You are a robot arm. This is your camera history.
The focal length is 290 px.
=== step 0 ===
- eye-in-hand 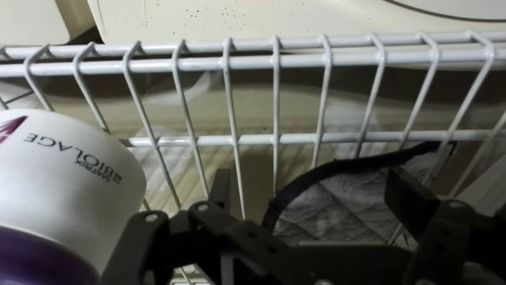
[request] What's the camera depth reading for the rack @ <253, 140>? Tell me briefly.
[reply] Estimated at 171 millimetres.
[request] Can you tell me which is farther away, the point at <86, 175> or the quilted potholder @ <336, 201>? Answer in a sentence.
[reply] The quilted potholder @ <336, 201> lies farther out.
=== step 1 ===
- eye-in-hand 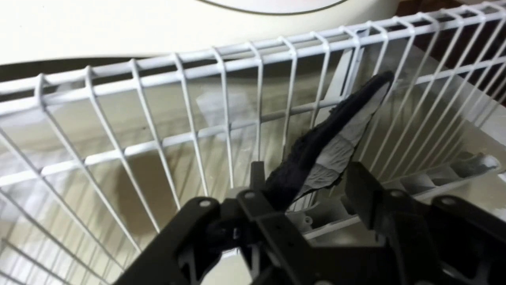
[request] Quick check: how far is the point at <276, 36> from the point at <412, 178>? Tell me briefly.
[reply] roughly 284 millimetres
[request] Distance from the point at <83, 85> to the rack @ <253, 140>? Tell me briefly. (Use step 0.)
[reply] Somewhere around 95 millimetres.
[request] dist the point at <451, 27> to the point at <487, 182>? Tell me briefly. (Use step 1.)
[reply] Best guess: 492 millimetres.
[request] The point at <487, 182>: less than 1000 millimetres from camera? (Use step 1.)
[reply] yes
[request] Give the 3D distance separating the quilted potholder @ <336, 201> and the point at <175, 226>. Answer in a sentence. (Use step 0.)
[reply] My estimate is 100 millimetres.
